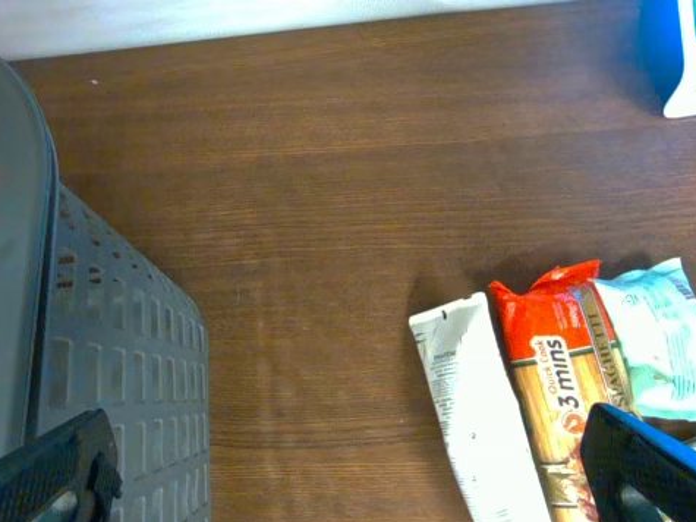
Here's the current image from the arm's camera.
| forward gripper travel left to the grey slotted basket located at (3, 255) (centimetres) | 6.3 |
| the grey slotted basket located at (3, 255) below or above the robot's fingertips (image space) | above |
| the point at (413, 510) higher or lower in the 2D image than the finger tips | lower |
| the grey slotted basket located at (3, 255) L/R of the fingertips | left |
